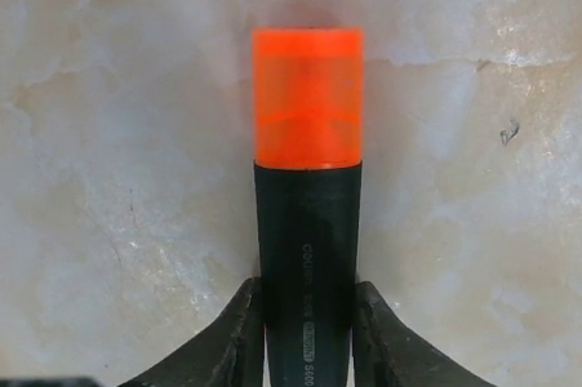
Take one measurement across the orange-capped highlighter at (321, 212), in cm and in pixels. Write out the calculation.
Real span ≈ 2.6 cm
Opposite edges: (258, 212), (358, 212)
Span in the image = 358 − 258 = 100 px
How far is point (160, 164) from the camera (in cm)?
13.8
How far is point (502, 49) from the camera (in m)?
0.128
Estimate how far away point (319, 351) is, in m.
0.144
